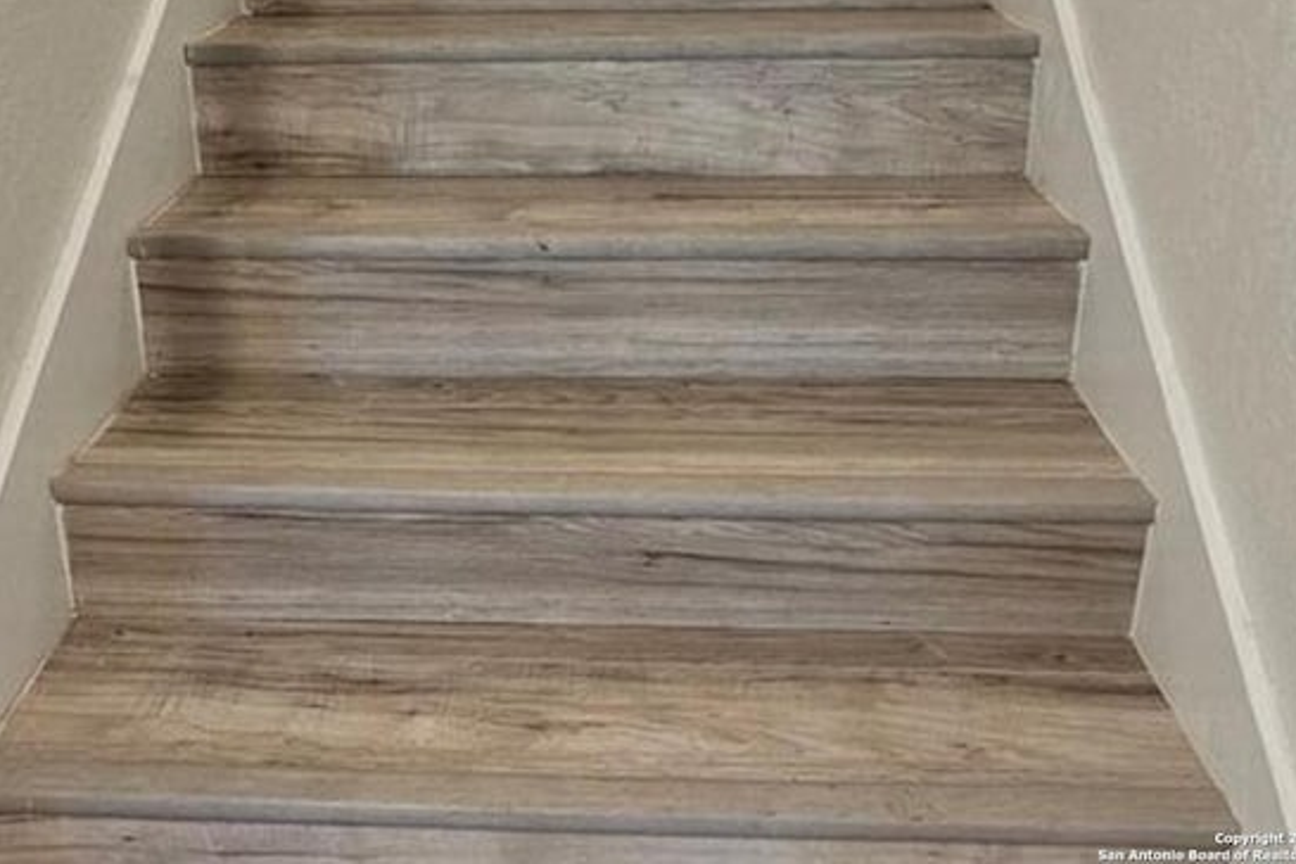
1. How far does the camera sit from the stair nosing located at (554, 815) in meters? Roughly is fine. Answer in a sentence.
From where the picture was taken, the stair nosing located at (554, 815) is about 1.7 m away.
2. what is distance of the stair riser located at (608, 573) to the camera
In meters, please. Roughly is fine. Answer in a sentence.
The z-distance from the camera to the stair riser located at (608, 573) is 1.9 m.
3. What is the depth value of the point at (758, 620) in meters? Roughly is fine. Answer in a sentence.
The camera's distance to the point at (758, 620) comes out to 1.9 m.
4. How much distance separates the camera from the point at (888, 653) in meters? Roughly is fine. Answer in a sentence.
The point at (888, 653) has a depth from the camera of 1.9 m.
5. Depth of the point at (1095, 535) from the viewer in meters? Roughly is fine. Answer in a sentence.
The depth of the point at (1095, 535) is 1.9 m.
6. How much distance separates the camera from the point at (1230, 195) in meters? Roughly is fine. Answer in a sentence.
The distance from the camera to the point at (1230, 195) is 1.7 m.
